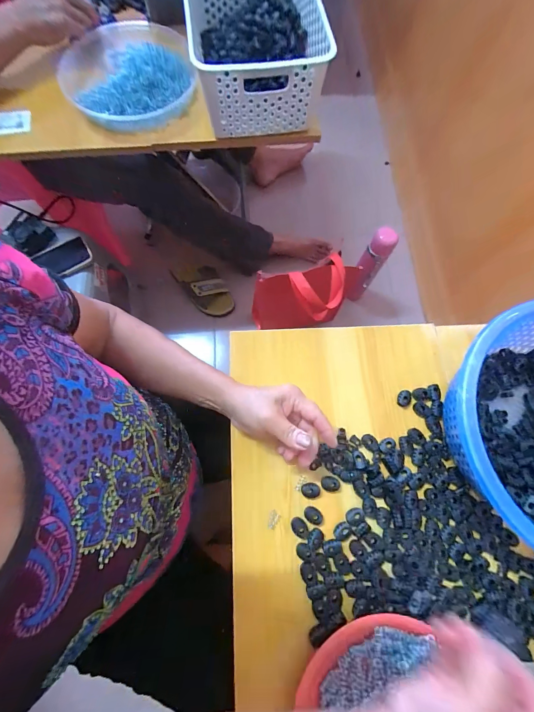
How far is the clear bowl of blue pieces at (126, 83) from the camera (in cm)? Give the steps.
Edge pixels: (56, 74), (195, 74)
Real size ≈ 25.0 cm
Apparent size = 195 - 56 = 139 px
Focal length ≈ 300 px
Distance = focal length · real size / apparent size = 300 · 25.0 / 139 = 54.0 cm
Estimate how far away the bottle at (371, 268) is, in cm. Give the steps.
Edge pixels: (392, 228), (344, 296)
Real size ≈ 23.9 cm
Apparent size = √((392 - 344)² + (296 - 228)²) = 83 px
Distance = focal length · real size / apparent size = 300 · 23.9 / 83 = 86.4 cm
